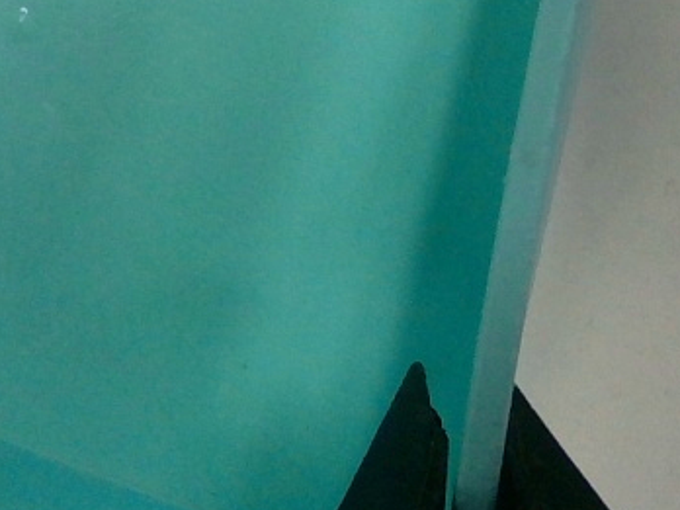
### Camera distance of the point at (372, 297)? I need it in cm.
18.7 centimeters

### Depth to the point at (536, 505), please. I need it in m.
0.076 meters

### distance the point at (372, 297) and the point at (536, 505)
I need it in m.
0.112 meters

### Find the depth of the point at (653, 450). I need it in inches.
9.5 inches

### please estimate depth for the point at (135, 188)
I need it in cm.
20.5 centimeters

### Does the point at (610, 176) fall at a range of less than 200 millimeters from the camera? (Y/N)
N

